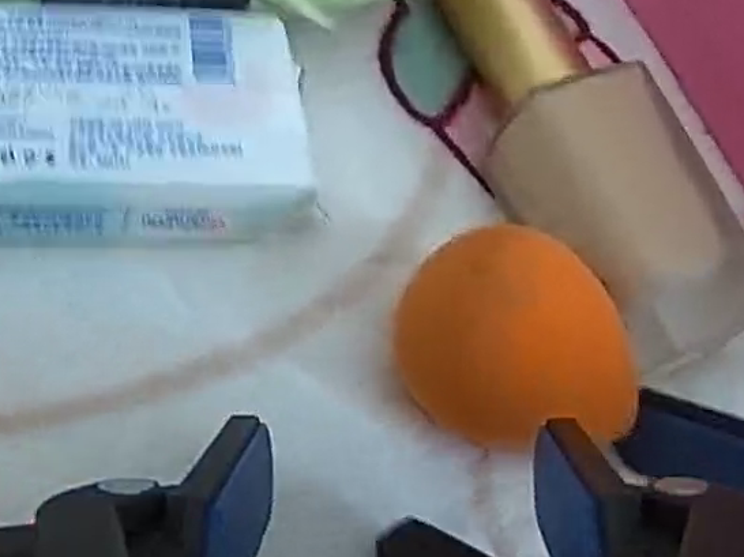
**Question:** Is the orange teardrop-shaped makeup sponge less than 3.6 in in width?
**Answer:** Yep

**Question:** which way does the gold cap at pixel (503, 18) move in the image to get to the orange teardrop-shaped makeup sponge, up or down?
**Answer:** Down

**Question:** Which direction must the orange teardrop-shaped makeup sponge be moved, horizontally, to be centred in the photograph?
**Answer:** Left

